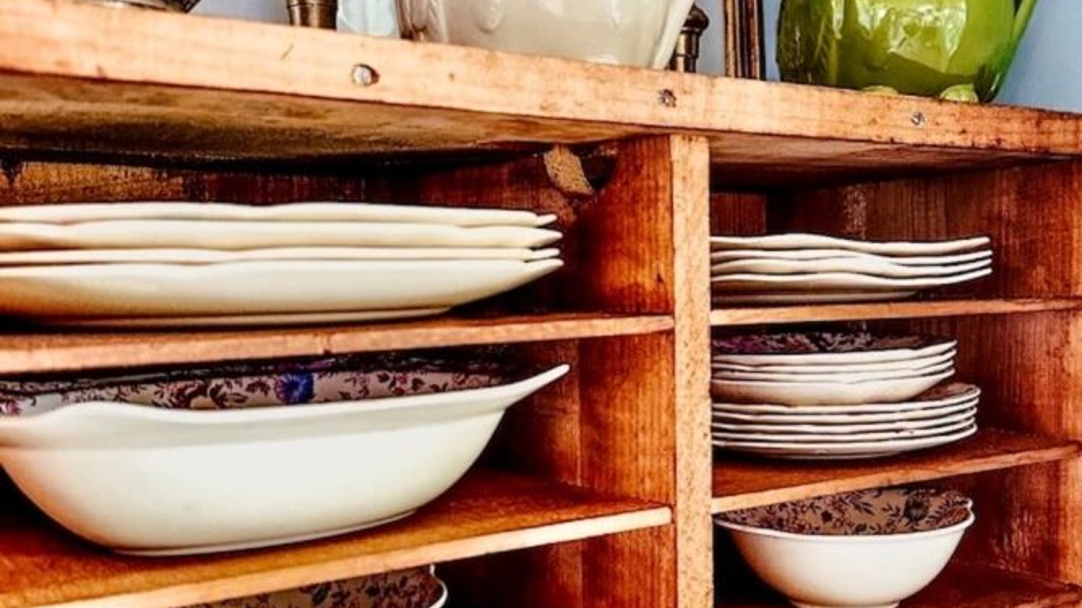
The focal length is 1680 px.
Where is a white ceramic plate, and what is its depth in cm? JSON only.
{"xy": [849, 244], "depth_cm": 103.3}
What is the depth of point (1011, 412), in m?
1.232
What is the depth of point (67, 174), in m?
1.025
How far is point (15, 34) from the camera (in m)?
0.717
